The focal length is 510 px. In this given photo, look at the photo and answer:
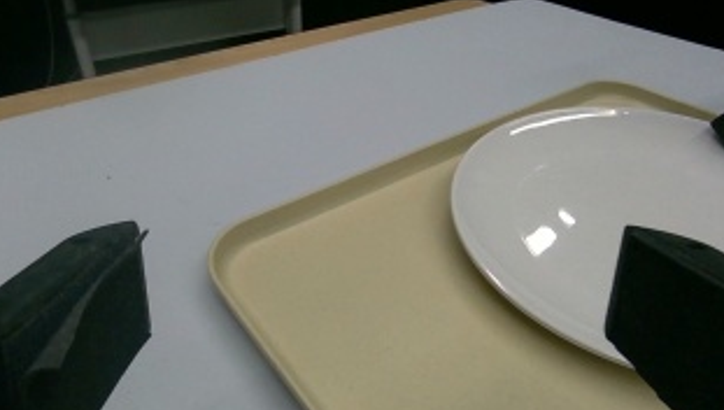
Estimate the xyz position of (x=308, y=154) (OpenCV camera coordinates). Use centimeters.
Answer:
(-3.8, -3.5, 35.1)

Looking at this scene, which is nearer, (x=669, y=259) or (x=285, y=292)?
(x=669, y=259)

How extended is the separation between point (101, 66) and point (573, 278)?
1788 millimetres

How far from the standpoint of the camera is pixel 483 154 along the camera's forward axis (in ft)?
1.037

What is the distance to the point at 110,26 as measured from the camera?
1.623m

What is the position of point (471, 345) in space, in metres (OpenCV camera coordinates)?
(0.048, 0.062, 0.224)

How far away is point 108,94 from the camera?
41.7 cm

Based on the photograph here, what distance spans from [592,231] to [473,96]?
7.54 inches

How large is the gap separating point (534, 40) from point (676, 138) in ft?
0.883

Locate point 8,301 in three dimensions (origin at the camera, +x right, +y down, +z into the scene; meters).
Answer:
(-0.044, 0.012, 0.060)

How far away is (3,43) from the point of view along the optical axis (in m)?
1.467

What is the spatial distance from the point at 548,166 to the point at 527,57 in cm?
24.6

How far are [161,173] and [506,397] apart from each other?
24.3 centimetres

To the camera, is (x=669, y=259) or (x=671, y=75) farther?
(x=671, y=75)

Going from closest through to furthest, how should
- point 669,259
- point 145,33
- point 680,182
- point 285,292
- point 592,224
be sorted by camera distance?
point 669,259
point 285,292
point 592,224
point 680,182
point 145,33

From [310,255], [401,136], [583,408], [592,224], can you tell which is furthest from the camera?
[401,136]

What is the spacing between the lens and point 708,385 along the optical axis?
7.6 centimetres

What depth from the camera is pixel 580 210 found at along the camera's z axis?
0.972 ft

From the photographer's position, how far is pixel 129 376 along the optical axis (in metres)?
0.201

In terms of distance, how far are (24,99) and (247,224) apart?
1.082 feet

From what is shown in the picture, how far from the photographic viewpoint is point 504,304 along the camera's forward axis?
9.67 inches

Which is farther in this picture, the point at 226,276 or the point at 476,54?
the point at 476,54

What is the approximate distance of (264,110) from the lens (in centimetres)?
40.3
